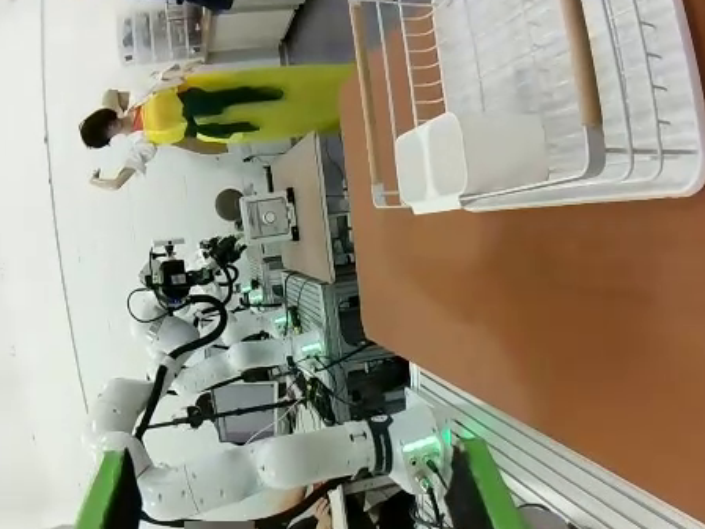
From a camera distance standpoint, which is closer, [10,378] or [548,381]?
[548,381]

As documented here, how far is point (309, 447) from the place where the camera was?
1.088 m

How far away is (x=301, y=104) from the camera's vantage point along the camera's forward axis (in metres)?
3.185

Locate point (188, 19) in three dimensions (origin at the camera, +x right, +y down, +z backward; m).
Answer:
(-1.781, -2.789, -5.863)

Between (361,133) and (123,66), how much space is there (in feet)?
17.368

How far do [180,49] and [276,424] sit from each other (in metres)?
4.532

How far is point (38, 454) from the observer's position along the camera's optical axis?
465.7 cm

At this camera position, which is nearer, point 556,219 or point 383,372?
point 556,219

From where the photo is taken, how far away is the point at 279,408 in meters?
2.901

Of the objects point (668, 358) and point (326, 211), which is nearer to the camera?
point (668, 358)

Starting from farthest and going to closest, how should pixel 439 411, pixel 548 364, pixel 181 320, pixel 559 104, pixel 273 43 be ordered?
pixel 273 43, pixel 181 320, pixel 439 411, pixel 548 364, pixel 559 104

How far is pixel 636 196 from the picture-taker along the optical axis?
461 mm

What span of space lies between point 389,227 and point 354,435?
0.431 metres

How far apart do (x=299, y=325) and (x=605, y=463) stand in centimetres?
226.5

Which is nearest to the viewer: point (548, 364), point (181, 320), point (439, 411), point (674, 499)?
point (674, 499)

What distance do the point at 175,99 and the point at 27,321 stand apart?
2.990 m

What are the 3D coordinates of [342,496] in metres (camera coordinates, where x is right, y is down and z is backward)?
(-0.032, 0.964, -2.252)

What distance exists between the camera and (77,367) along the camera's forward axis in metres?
4.869

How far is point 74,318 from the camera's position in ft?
15.986

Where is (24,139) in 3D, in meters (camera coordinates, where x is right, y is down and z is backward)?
(-3.092, -1.268, -4.762)

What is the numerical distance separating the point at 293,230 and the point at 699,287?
2485 millimetres

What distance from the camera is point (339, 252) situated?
233.8 centimetres

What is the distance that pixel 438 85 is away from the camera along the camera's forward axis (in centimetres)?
86.1
